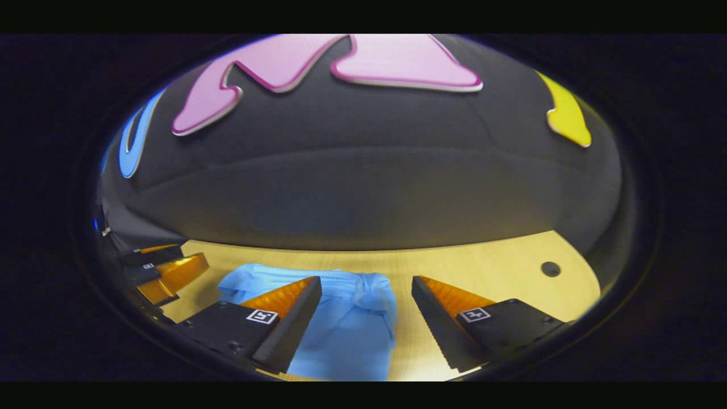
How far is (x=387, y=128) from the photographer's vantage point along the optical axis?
143mm

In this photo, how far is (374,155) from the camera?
0.553 feet

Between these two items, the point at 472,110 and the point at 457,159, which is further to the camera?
the point at 457,159

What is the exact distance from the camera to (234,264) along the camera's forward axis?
31.9 cm

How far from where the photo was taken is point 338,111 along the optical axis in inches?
5.06

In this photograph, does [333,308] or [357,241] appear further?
[357,241]

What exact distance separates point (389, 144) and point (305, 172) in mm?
100

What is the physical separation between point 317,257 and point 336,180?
20.7cm

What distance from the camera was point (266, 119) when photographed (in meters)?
0.125

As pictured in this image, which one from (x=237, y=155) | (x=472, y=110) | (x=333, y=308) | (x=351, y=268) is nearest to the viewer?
(x=472, y=110)

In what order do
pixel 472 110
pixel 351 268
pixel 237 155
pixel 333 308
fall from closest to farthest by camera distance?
pixel 472 110 < pixel 237 155 < pixel 333 308 < pixel 351 268

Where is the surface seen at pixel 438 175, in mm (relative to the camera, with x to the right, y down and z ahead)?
(89, -57, 186)

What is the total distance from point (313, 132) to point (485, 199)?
254 millimetres

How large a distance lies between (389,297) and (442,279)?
9.8 cm

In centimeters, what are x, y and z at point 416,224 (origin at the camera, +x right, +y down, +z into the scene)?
(8.3, 1.1, 26.3)

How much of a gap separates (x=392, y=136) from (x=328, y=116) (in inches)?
2.62

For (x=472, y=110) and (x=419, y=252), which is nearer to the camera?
(x=472, y=110)

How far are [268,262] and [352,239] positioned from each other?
0.686ft

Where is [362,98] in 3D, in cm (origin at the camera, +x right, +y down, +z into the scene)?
(-0.1, -12.5, 11.8)

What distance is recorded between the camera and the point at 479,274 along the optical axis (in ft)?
0.776

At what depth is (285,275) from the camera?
26.7 centimetres

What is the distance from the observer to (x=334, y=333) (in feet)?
0.571

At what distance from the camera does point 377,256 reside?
1.058ft
